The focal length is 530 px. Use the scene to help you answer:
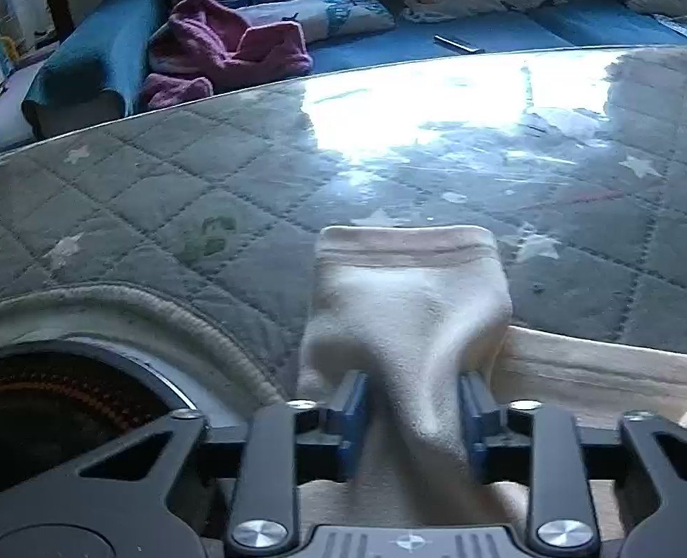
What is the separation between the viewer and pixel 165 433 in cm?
9.5

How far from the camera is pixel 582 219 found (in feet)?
0.77

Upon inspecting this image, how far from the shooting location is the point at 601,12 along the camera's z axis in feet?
4.51

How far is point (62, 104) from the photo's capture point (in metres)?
0.92

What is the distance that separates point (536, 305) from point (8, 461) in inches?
9.18

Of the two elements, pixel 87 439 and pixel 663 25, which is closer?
pixel 87 439

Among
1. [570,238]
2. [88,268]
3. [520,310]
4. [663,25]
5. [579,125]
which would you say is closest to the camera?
[520,310]

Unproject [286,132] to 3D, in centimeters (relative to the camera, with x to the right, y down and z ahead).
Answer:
(-3.8, -9.2, 32.3)

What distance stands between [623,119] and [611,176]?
0.236 ft

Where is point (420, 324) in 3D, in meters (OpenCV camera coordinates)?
(0.026, 0.016, 0.178)

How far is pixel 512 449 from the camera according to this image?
0.10 m

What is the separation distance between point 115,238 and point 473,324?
198 millimetres

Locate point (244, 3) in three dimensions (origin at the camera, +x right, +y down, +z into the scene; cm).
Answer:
(-29.7, -75.6, 129.8)

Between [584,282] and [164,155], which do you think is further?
[164,155]

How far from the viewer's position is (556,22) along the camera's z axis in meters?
1.31

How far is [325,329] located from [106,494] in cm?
12.6

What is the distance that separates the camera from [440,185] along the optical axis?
0.27m

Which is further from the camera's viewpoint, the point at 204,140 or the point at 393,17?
the point at 393,17

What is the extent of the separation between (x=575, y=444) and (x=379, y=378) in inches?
3.43

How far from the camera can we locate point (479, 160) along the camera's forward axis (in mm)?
277

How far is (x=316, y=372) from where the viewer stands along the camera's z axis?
0.18 meters

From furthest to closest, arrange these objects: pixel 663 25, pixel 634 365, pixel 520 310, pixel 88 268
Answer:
1. pixel 663 25
2. pixel 88 268
3. pixel 520 310
4. pixel 634 365

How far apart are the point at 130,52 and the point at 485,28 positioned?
936 millimetres
